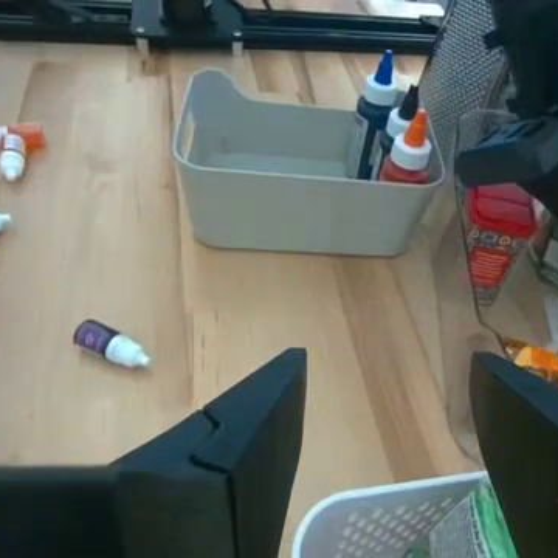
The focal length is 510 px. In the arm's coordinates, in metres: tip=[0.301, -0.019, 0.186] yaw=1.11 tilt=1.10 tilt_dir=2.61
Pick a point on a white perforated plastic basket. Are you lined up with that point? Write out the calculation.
White perforated plastic basket: at (366, 521)
Where the gripper would land, going straight down: below the image
Error right in the image ~ 0.017 m
Error up in the image ~ 0.012 m
Image right, in the arm's axes = (cos(yaw), sin(yaw)) = (cos(1.11), sin(1.11)) = (0.445, 0.896)
Image up, in the arm's axes = (-sin(yaw), cos(yaw)) = (-0.896, 0.445)
Move = error right * image right + error up * image up = 0.017 * (0.445, 0.896) + 0.012 * (-0.896, 0.445) = (-0.003, 0.021) m
Goal = tip + move = (0.301, -0.019) + (-0.003, 0.021) = (0.298, 0.002) m
Length of the move = sqrt((-0.003)**2 + 0.021**2) = 0.021 m
Lined up (within 0.02 m)? 0.021 >= 0.02, so no
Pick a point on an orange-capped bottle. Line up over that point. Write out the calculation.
Orange-capped bottle: at (405, 163)
Where the gripper would land, going straight down: below the image
Error right in the image ~ 0.042 m
Error up in the image ~ 0.245 m
Image right, in the arm's axes = (cos(yaw), sin(yaw)) = (cos(1.11), sin(1.11)) = (0.445, 0.896)
Image up, in the arm's axes = (-sin(yaw), cos(yaw)) = (-0.896, 0.445)
Move = error right * image right + error up * image up = 0.042 * (0.445, 0.896) + 0.245 * (-0.896, 0.445) = (-0.201, 0.147) m
Goal = tip + move = (0.301, -0.019) + (-0.201, 0.147) = (0.100, 0.128) m
Length of the move = sqrt((-0.201)**2 + 0.147**2) = 0.249 m
Already lined up (within 0.02 m)? 0.249 >= 0.02, so no
